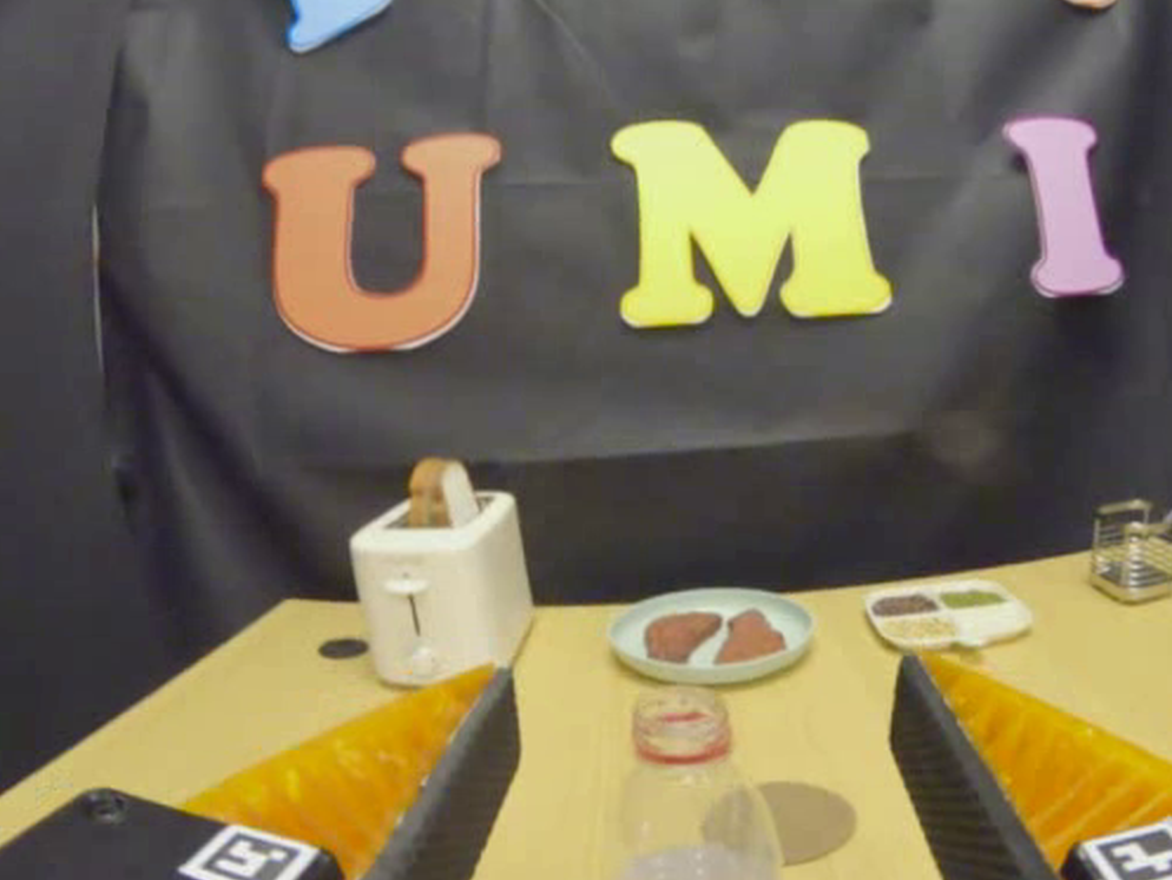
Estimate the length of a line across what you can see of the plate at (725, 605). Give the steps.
Real span: about 19.5 cm
Opposite edges: (609, 635), (810, 635)
Span in the image = 810 - 609 = 201 px
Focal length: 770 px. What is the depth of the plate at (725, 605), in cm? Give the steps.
Depth = focal length * real span / span in the image = 770 * 19.5 / 201 = 74.7 cm
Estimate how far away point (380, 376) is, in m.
0.883
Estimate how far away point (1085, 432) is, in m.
0.979
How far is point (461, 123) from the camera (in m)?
0.909
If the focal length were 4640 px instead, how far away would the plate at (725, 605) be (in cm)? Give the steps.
Depth = focal length * real span / span in the image = 4640 * 19.5 / 201 = 450.1 cm
